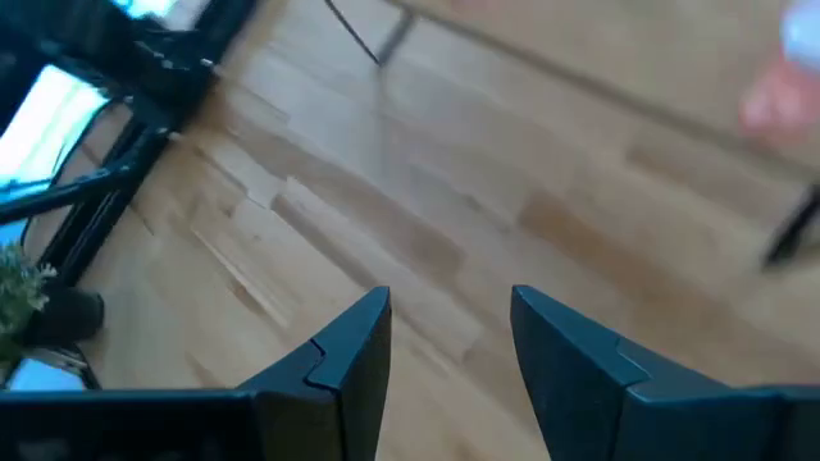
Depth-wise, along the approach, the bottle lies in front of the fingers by 10 cm.
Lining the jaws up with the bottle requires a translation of 15 cm right and 5 cm up.
